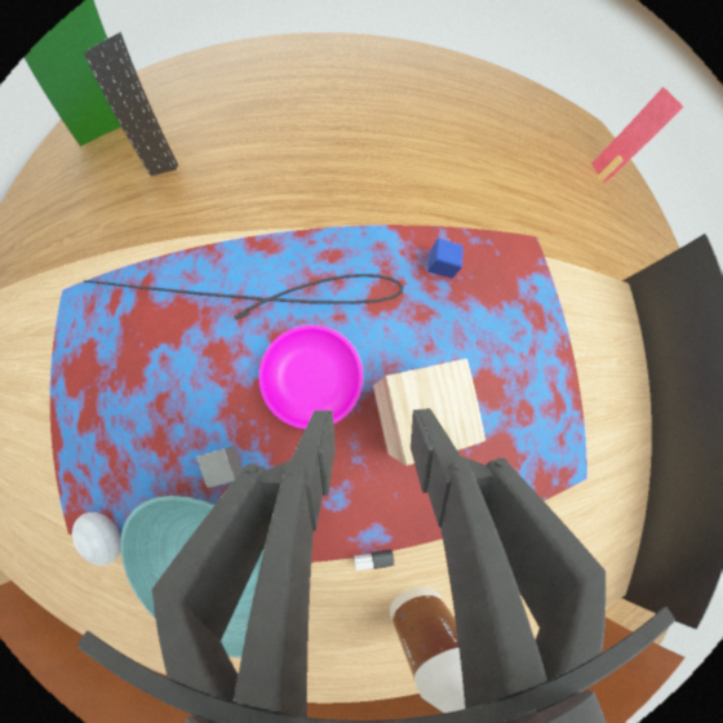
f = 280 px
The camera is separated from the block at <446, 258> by 24.6 cm.
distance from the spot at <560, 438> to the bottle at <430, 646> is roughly 24.7 cm
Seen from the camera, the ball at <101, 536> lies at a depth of 14.6 cm.
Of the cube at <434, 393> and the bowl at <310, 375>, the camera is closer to the cube.
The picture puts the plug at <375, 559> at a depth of 20.1 cm.
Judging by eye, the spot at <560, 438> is 25.4 cm from the camera.
